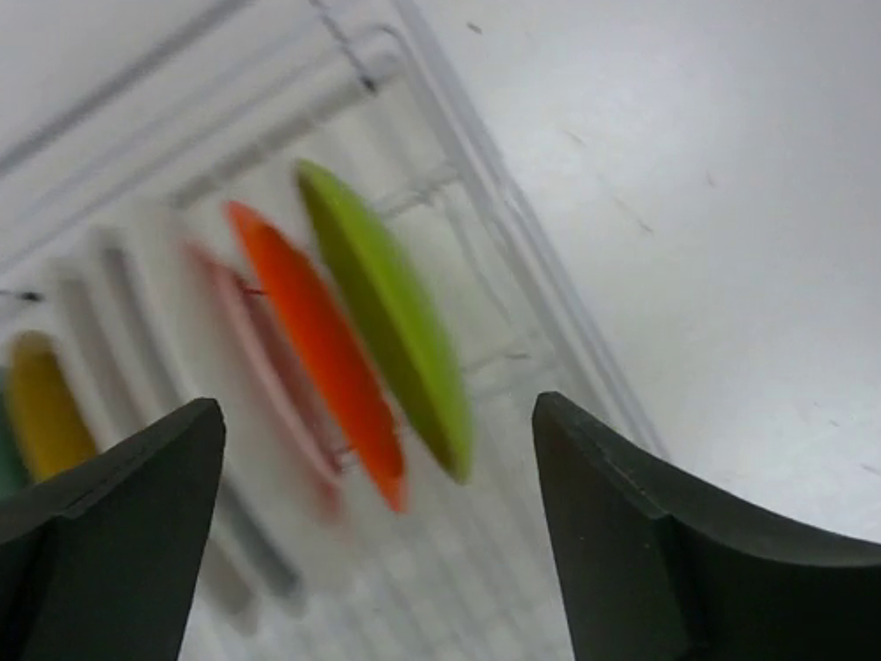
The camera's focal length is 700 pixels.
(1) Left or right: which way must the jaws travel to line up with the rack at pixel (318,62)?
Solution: Left, judging by the image.
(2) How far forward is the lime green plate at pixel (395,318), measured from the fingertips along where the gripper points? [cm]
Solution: About 8.6 cm.
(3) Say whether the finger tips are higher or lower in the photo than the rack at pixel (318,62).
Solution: The finger tips are lower in the photo.
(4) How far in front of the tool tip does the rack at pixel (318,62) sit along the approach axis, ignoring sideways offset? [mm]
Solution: The rack at pixel (318,62) is 261 mm ahead.
